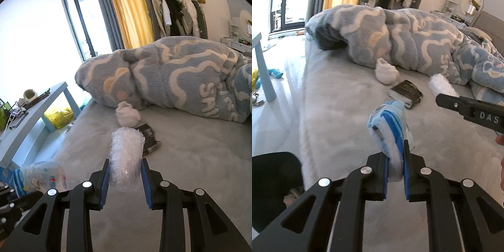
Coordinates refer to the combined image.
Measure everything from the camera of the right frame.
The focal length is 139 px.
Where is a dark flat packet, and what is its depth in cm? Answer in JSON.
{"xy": [407, 92], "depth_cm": 28.1}
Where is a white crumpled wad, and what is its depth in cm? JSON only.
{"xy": [386, 71], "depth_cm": 30.0}
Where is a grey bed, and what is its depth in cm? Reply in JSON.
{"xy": [342, 103], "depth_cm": 22.6}
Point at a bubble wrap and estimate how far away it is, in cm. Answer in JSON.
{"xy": [443, 85], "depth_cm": 19.9}
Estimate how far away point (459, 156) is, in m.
0.21
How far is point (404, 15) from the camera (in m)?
0.35
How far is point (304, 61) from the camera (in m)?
1.03
